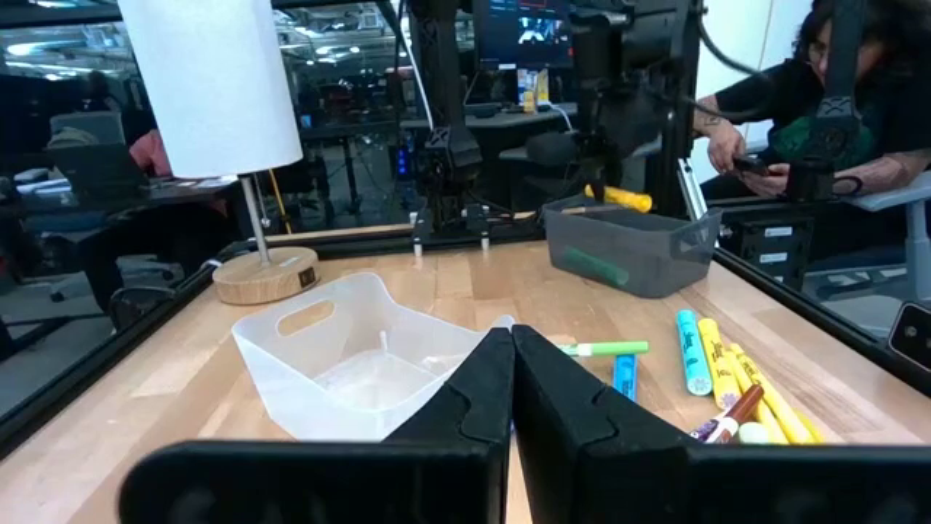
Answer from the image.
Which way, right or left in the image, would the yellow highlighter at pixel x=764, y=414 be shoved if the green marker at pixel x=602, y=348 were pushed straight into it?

Right.

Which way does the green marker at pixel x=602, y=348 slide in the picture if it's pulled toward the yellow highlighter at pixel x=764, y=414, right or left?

Right.

